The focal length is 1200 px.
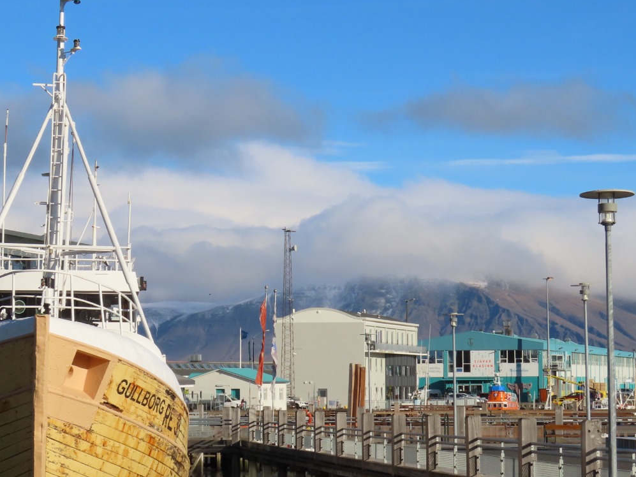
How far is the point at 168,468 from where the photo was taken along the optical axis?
29.0 m

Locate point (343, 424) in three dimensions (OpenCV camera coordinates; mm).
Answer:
(773, 5667, 36684)

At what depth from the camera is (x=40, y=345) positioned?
2471 centimetres

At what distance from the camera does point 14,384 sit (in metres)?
24.9

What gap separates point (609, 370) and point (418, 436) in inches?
453

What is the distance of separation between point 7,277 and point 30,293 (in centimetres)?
78

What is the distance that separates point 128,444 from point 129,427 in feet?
1.23

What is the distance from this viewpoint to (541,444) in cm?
2198

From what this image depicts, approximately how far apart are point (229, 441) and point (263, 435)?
4.95 m

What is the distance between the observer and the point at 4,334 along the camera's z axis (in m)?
25.1

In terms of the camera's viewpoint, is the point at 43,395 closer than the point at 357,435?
Yes

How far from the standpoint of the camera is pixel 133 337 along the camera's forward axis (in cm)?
2957

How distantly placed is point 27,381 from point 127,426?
2.92m

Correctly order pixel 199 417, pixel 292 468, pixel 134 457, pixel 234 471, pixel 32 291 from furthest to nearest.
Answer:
pixel 199 417
pixel 234 471
pixel 292 468
pixel 32 291
pixel 134 457

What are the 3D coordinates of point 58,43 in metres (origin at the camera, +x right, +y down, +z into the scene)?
(-7.15, -5.36, 32.78)

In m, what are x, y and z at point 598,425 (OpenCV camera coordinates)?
(4.60, 3.08, 19.95)

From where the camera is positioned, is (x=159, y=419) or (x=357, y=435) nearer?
(x=159, y=419)

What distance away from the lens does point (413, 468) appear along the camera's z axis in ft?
91.5

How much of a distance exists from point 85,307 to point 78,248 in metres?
3.12

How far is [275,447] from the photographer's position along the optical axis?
44.1 m

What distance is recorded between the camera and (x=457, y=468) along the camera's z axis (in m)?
25.6

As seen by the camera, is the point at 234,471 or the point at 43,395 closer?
the point at 43,395

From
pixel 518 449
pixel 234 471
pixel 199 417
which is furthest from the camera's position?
pixel 199 417
